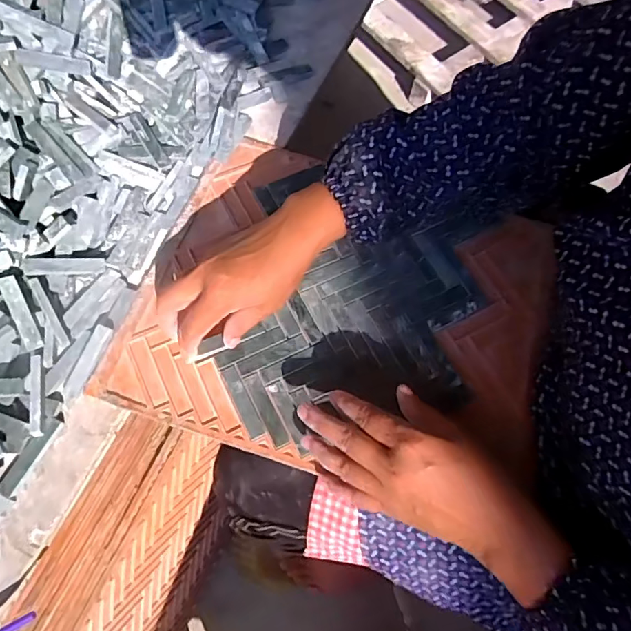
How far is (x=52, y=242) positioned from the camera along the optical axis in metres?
0.43

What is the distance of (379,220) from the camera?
1.207 ft

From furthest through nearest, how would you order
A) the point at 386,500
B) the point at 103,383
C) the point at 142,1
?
1. the point at 142,1
2. the point at 103,383
3. the point at 386,500

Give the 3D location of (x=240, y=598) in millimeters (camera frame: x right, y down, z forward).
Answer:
(-117, 438, 769)

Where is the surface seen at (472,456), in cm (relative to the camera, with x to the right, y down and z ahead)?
(10.1, 9.1, 32.0)

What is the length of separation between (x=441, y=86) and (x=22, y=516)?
1.07 m

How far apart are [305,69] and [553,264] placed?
1.104 ft

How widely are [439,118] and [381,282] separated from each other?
5.85 inches

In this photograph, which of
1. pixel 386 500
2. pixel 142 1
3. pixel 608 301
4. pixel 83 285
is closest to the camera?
pixel 608 301

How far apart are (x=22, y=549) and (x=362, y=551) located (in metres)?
0.27

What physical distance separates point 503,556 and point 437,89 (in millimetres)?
1014

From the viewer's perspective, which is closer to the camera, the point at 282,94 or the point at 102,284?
the point at 102,284

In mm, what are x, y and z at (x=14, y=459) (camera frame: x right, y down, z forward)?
(-231, 111, 382)

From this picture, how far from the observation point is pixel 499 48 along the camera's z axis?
112.2 cm

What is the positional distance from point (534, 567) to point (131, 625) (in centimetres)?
50.1

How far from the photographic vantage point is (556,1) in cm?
121.2

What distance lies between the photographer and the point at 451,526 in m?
0.32

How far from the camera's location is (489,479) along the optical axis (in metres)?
0.31

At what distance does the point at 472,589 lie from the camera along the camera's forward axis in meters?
0.41

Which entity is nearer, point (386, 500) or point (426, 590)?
point (386, 500)

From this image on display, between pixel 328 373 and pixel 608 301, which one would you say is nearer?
pixel 608 301

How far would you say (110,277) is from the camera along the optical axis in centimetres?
43.7

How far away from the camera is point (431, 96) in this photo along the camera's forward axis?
1.10m
